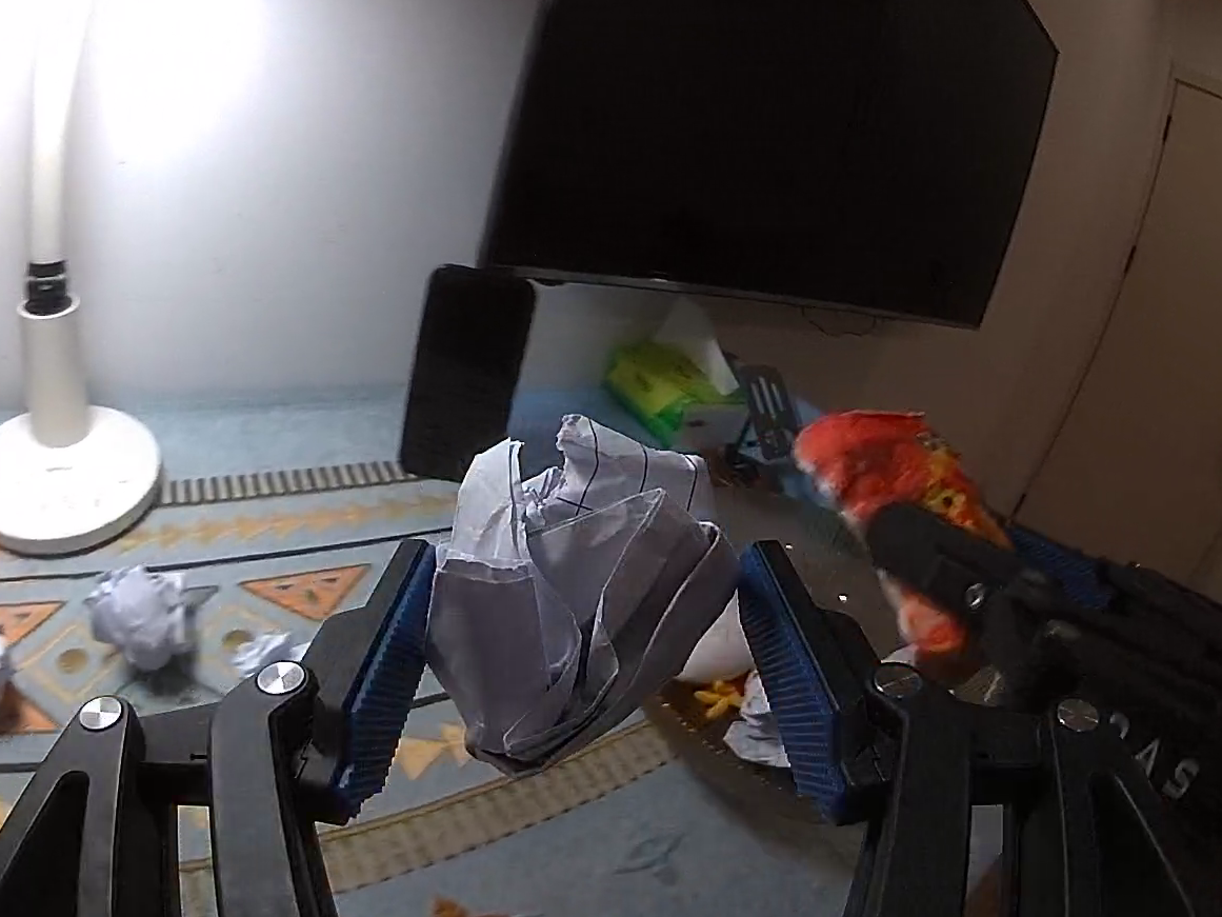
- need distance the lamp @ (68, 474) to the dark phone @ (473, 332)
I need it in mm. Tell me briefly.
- distance from the lamp @ (68, 474) to the dark phone @ (473, 332) is roughly 302 mm
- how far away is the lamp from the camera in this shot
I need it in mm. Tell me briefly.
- The camera sees the lamp at a depth of 321 mm.
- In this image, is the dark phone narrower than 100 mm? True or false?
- true
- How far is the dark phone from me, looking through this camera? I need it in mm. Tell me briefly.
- The distance between the lens and the dark phone is 440 mm.
